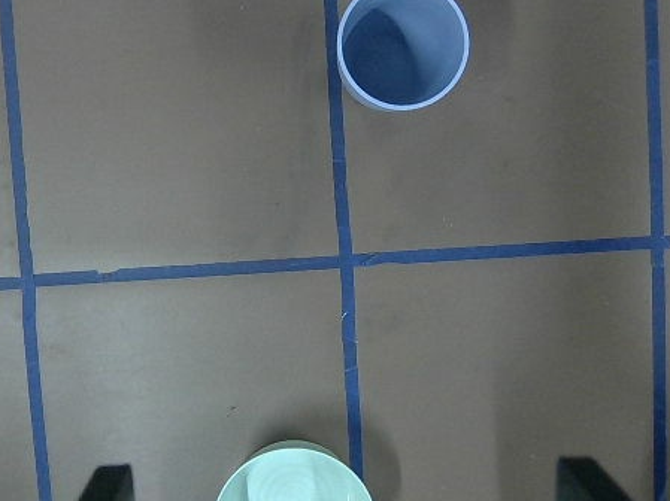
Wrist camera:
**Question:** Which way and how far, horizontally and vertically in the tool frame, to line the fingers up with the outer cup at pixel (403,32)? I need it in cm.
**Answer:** right 6.9 centimetres and up 15.9 centimetres

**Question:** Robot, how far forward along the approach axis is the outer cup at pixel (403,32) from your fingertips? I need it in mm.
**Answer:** 359 millimetres

